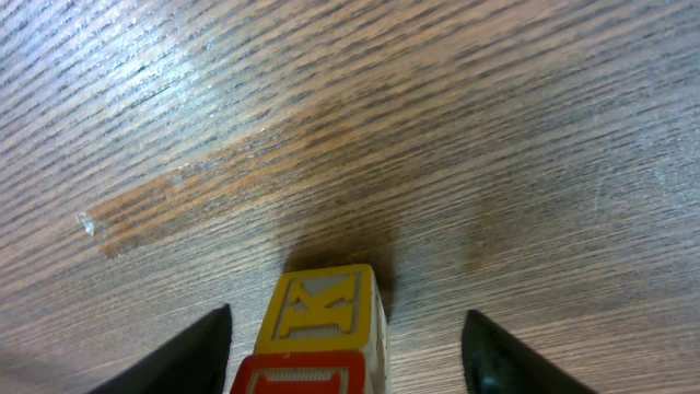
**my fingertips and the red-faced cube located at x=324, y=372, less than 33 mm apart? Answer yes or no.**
Yes

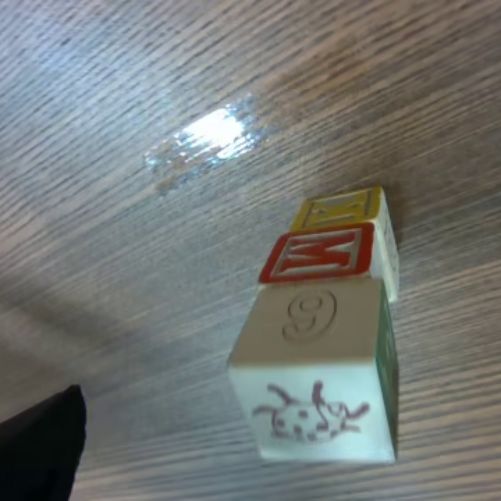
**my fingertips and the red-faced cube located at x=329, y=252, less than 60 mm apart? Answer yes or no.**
Yes

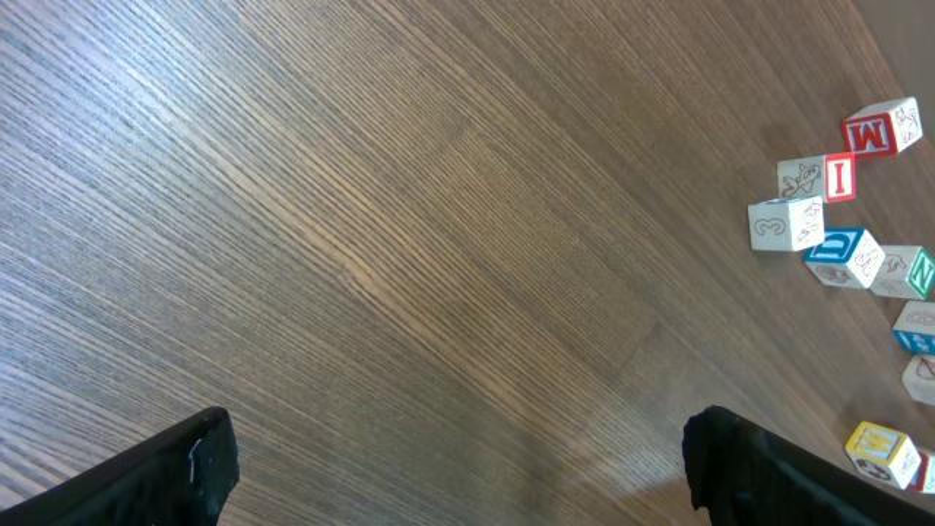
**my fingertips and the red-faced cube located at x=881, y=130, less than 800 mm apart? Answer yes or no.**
Yes

